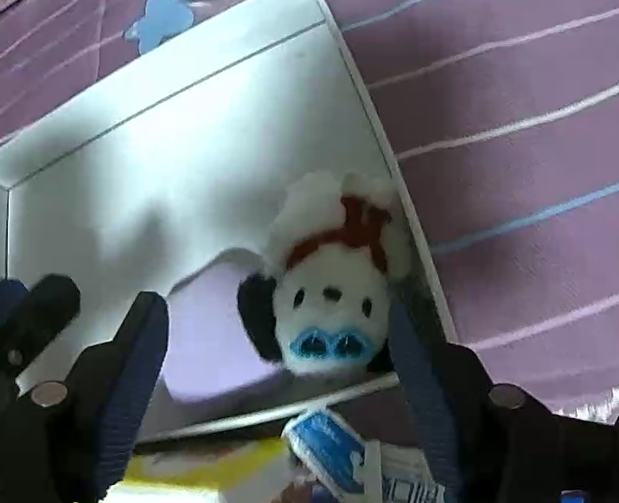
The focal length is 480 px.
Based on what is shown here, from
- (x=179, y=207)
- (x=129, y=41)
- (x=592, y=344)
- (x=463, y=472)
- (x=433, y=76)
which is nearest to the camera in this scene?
(x=463, y=472)

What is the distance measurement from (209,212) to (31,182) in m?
0.16

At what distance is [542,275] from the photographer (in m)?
0.18

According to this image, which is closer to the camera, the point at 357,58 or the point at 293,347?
the point at 293,347

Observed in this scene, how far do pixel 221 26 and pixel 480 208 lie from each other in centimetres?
16.0

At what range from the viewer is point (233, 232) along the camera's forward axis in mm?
231

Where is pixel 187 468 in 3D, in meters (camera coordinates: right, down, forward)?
(-0.042, 0.079, 0.156)

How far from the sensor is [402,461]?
0.570 feet

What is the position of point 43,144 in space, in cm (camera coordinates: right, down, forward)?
(-17.4, -6.6, 27.4)

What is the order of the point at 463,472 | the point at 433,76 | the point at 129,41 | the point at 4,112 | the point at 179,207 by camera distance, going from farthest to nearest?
the point at 4,112
the point at 129,41
the point at 179,207
the point at 433,76
the point at 463,472

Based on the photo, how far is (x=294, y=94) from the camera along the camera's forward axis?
0.783 feet

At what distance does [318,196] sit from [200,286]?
0.07m

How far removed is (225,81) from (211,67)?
13 millimetres

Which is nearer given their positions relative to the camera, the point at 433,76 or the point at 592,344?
the point at 592,344

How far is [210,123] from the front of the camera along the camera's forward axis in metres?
0.25

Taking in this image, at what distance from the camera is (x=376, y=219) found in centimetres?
17.2

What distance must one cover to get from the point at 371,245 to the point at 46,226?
0.733ft

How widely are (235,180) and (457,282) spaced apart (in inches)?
4.69

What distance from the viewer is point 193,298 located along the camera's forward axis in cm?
20.6

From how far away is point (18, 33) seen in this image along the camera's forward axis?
375 millimetres

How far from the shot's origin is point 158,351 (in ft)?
0.36

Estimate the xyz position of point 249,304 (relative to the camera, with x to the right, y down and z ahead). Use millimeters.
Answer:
(-22, 20, 179)

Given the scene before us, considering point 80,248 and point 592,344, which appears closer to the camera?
point 592,344
